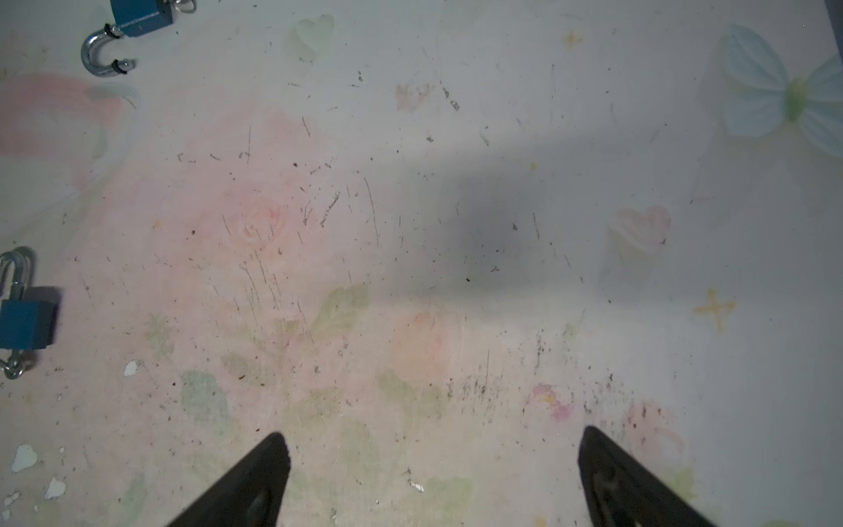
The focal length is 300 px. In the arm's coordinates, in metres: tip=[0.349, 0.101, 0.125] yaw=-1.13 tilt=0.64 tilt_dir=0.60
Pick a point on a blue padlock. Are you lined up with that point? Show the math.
Blue padlock: at (142, 17)
Where the gripper would land, going straight down: (445, 382)
Error right in the image ≈ -0.250 m
Error up in the image ≈ 0.277 m
Image right, in the arm's axes = (cos(yaw), sin(yaw)) = (cos(-1.13), sin(-1.13)) = (0.427, -0.904)
Image up, in the arm's axes = (-sin(yaw), cos(yaw)) = (0.904, 0.427)
Move = error right × image right + error up × image up = -0.250 × (0.427, -0.904) + 0.277 × (0.904, 0.427) = (0.144, 0.344) m
New position = tip + move = (0.349, 0.101) + (0.144, 0.344) = (0.493, 0.445) m
Length of the move = √(0.144² + 0.344²) = 0.373 m
Lined up (within 0.02 m)? 0.373 ≥ 0.02, so no
